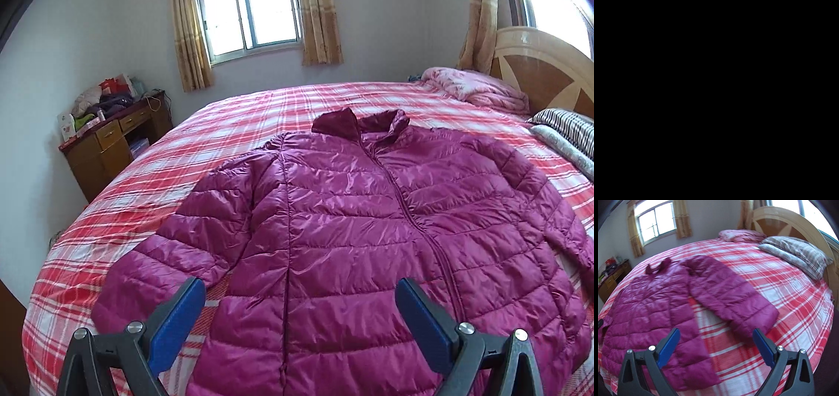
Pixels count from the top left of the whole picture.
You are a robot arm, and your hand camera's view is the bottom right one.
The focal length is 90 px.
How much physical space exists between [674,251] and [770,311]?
1148 millimetres

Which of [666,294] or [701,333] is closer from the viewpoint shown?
[701,333]

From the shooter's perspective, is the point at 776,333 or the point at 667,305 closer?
the point at 776,333

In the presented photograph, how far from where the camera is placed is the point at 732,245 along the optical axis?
0.685 metres

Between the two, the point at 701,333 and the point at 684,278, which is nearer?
the point at 701,333

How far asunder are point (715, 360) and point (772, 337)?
0.401ft

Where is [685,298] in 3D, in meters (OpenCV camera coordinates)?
(-0.081, -0.011, 0.234)

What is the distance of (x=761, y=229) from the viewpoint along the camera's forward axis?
82.3 cm

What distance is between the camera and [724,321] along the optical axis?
0.196m

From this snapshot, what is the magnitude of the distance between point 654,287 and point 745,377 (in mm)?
384

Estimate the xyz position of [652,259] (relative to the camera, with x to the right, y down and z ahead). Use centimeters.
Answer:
(-75.2, -51.3, 83.0)

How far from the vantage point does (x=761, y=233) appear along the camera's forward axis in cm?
82.3

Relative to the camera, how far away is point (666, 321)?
190mm

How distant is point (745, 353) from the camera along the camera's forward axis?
15.1 cm

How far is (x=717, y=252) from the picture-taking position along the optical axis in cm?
56.7

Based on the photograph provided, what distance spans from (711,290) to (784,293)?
0.744ft

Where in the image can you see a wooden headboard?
(786, 222)

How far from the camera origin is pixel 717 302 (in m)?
0.212
